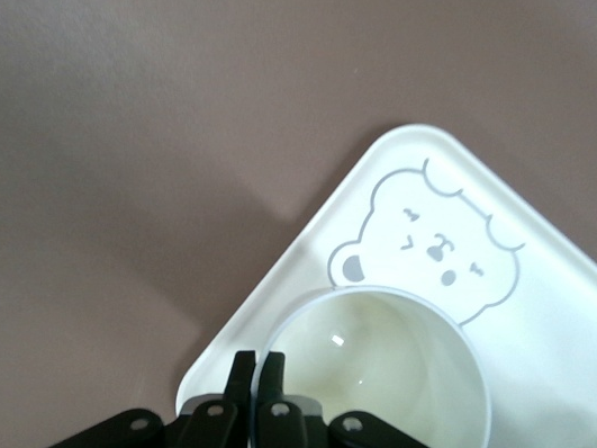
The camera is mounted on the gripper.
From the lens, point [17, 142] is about 231 mm away.
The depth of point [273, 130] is 243 mm.
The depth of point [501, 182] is 247 mm.
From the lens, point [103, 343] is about 240 mm away.
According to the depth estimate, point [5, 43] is 228 mm from the camera.
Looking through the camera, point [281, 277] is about 243 mm away.
